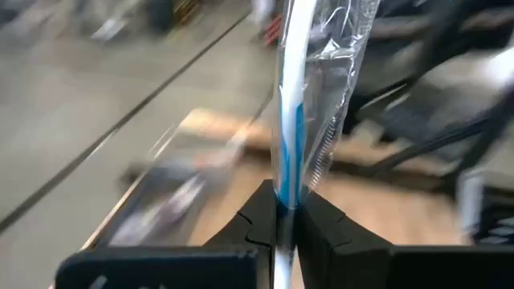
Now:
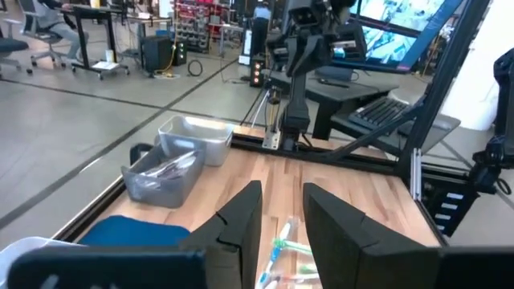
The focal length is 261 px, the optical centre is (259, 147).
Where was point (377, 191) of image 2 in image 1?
hidden
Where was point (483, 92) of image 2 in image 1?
out of view
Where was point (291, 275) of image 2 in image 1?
out of view
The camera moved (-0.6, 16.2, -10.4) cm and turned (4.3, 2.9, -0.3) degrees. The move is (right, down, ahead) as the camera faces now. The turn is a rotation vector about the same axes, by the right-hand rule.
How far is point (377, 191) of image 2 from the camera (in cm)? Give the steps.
Same point in image 1: hidden, so can't triangulate
Depth by eye ≈ 61.2 cm
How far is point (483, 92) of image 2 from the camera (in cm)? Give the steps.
Same point in image 1: out of view, so can't triangulate
Depth by eye ≈ 279.2 cm
